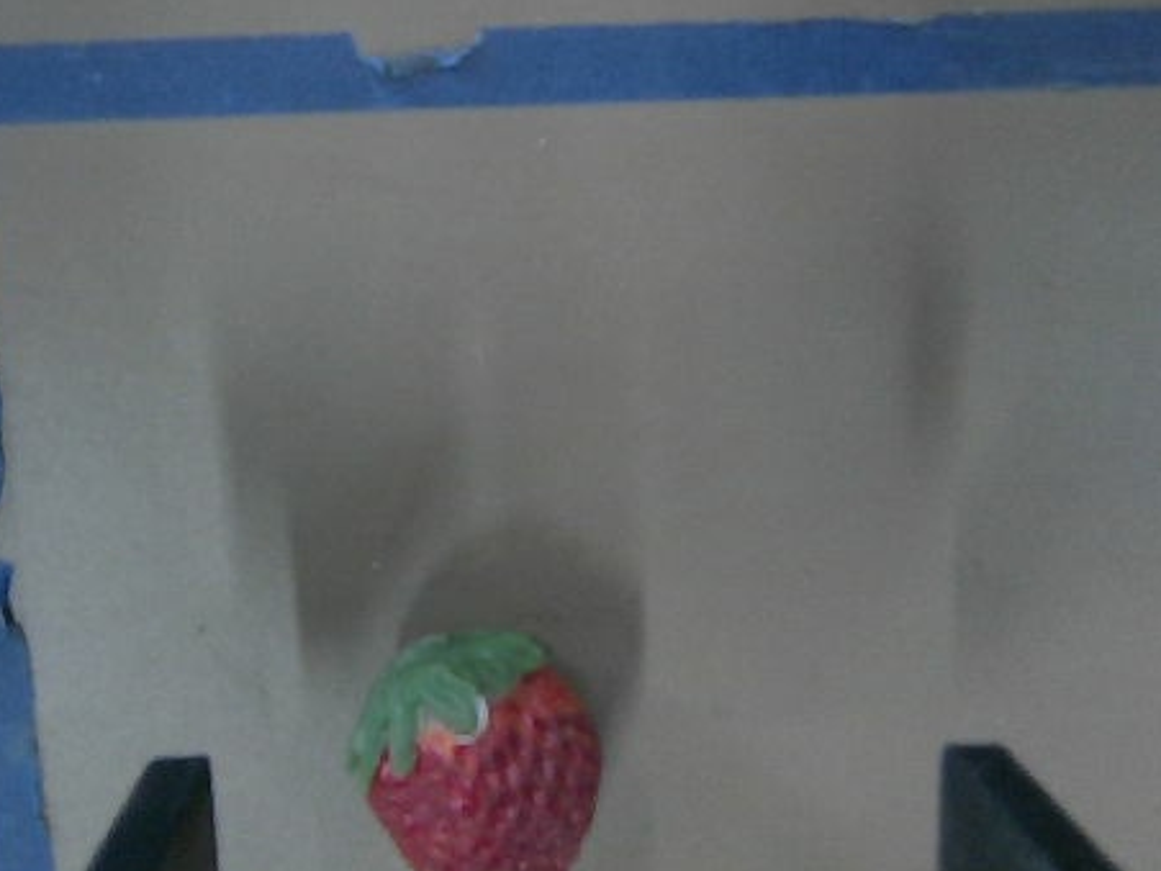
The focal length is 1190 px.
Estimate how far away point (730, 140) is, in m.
0.156
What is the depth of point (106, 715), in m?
0.169
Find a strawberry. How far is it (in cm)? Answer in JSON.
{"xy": [484, 787], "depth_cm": 14.3}
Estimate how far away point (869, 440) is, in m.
0.165
